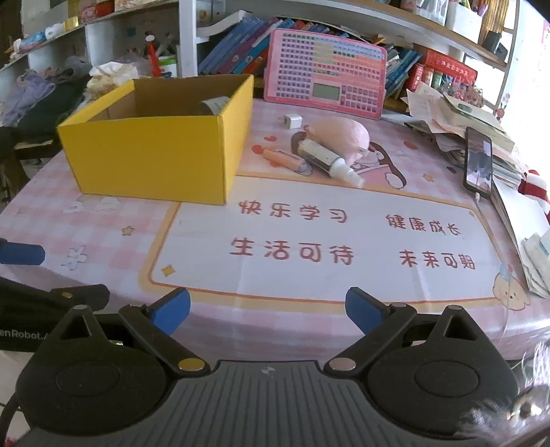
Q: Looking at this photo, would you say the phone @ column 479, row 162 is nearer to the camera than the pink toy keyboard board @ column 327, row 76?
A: yes
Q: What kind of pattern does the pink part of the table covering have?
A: checked, with small cartoon designs
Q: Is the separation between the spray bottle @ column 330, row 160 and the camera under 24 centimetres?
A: no
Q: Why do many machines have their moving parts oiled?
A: Oil reduces friction so the parts move smoothly and wear out more slowly.
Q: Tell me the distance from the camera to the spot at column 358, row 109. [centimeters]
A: 59.1 centimetres
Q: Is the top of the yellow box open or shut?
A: open
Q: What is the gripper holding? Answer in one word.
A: nothing
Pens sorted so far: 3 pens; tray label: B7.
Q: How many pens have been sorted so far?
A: 3 pens
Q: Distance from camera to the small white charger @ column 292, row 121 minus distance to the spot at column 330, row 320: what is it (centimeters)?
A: 25.4 centimetres
